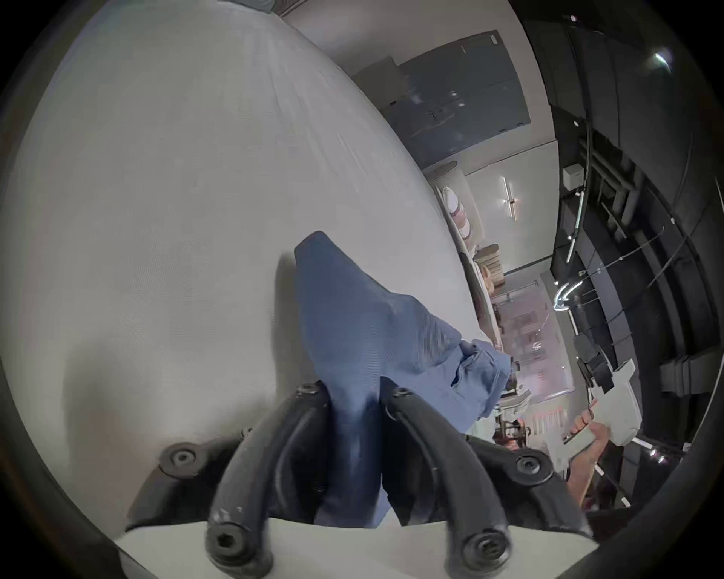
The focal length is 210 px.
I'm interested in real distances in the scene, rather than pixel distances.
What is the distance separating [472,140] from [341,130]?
3033 mm

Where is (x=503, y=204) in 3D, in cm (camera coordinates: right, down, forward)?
(253.5, -153.8, 314.1)

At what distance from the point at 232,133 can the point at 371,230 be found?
20.4 cm

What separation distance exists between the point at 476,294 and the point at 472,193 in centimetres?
217.8

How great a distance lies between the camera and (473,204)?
9.948 feet

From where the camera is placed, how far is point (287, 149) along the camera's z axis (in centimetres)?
18.4

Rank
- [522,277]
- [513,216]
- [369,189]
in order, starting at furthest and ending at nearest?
[522,277] > [513,216] > [369,189]

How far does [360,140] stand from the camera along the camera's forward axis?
407 mm

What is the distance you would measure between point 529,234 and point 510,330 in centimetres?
375.9

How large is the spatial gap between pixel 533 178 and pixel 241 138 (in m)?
4.257

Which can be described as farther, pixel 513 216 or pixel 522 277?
pixel 522 277

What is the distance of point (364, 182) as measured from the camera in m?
0.330

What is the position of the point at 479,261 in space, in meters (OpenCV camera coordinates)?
(2.620, -0.616, 4.344)

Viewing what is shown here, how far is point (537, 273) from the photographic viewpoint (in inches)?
199.85

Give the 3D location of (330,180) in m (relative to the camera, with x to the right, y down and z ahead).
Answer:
(-0.039, -0.132, 0.237)

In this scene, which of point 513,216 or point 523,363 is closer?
point 513,216

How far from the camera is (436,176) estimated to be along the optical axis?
8.713ft

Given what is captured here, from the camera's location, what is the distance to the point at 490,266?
180.40 inches

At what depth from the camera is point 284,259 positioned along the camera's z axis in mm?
137

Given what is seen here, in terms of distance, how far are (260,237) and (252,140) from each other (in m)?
0.106

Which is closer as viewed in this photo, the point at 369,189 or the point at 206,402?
the point at 206,402

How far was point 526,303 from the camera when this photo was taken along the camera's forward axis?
222.29 inches

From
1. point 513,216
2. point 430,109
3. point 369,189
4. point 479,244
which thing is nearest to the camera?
point 369,189
